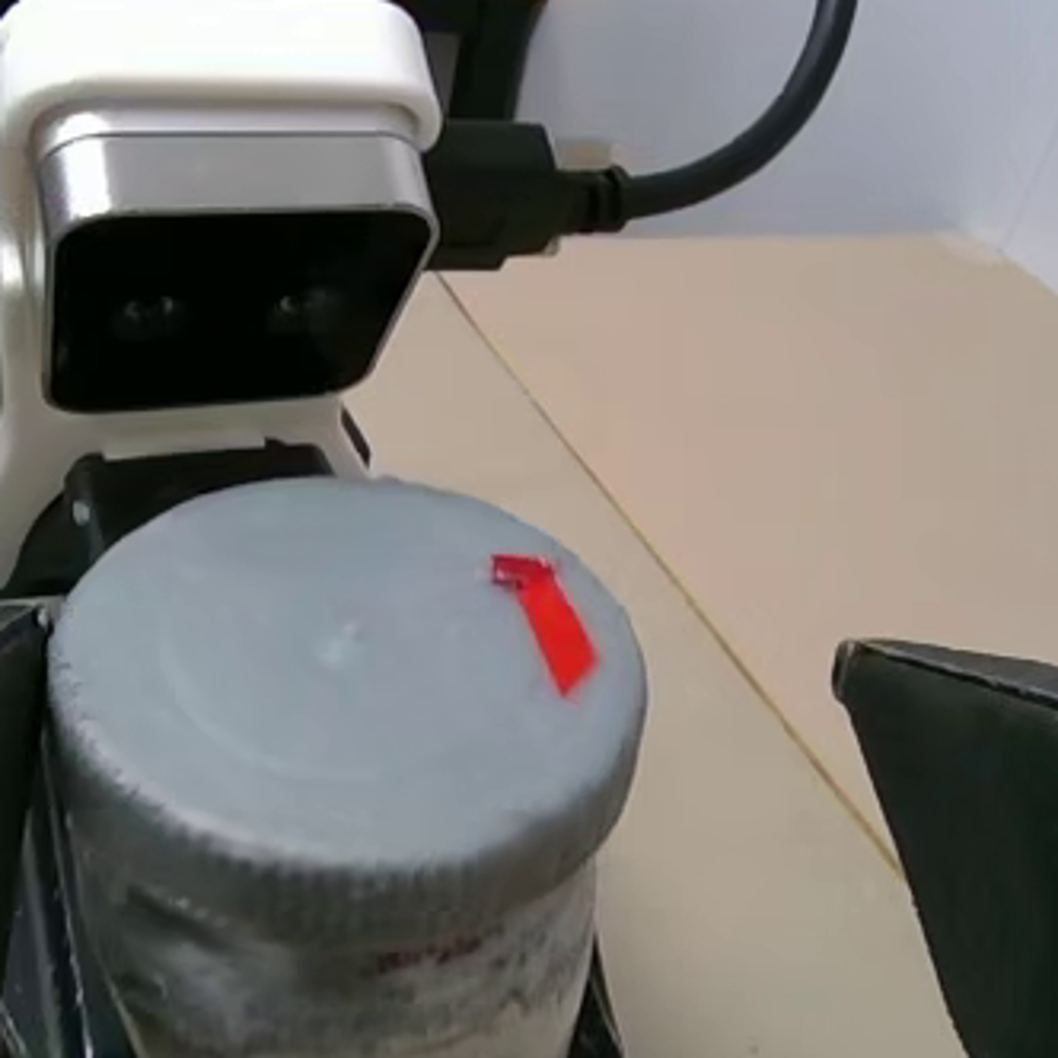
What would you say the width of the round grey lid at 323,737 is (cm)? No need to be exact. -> 4 cm
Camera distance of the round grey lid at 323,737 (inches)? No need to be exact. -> 4 in
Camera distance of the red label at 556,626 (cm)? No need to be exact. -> 10 cm
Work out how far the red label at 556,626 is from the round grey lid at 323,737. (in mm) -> 23 mm
